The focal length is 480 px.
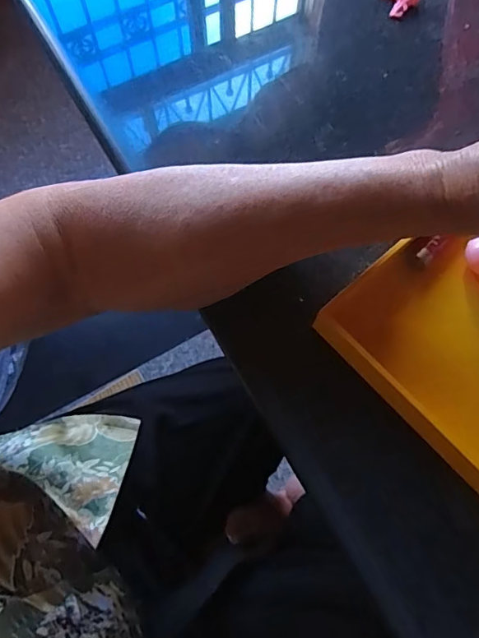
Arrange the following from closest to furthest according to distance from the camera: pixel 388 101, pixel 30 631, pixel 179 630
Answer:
pixel 30 631, pixel 388 101, pixel 179 630

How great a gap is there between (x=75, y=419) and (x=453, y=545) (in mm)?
360

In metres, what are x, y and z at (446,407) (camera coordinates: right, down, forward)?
(0.117, 0.049, 0.281)

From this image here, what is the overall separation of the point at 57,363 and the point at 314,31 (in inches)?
79.00

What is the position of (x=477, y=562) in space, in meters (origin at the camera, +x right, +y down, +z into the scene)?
(0.116, 0.119, 0.248)

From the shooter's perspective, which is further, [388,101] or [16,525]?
[388,101]

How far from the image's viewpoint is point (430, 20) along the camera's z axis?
0.381m

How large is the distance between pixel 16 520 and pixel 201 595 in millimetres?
225

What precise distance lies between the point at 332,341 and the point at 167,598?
0.909 feet

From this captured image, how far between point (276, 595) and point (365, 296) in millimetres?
321

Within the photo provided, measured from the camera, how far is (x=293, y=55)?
2.282 metres

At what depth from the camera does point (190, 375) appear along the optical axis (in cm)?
54.0

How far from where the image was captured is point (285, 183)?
238 mm

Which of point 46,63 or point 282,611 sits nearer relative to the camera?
point 282,611

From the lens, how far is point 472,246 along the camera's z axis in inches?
11.41

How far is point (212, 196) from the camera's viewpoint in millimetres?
243

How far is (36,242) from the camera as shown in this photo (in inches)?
9.35

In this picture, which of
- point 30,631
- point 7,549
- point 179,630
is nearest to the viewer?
point 30,631

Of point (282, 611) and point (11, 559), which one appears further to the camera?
point (282, 611)

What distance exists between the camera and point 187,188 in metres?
0.245

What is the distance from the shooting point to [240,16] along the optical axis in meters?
2.304

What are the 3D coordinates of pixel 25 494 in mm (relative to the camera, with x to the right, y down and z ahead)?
(-124, 100, 276)

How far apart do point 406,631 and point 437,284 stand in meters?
0.182
